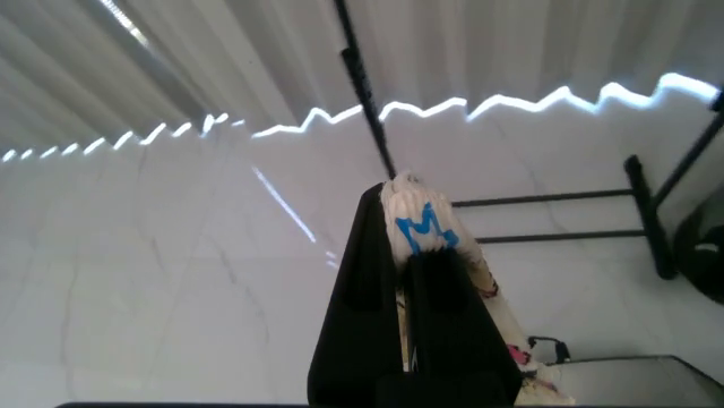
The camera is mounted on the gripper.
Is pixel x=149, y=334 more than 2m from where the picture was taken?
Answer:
No.
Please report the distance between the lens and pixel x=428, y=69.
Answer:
1.35m.
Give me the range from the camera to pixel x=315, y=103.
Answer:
1.59m.
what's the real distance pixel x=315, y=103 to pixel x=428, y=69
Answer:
0.51m.
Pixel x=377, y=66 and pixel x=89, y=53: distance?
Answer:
1.15m.
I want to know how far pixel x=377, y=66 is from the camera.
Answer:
1.36m.
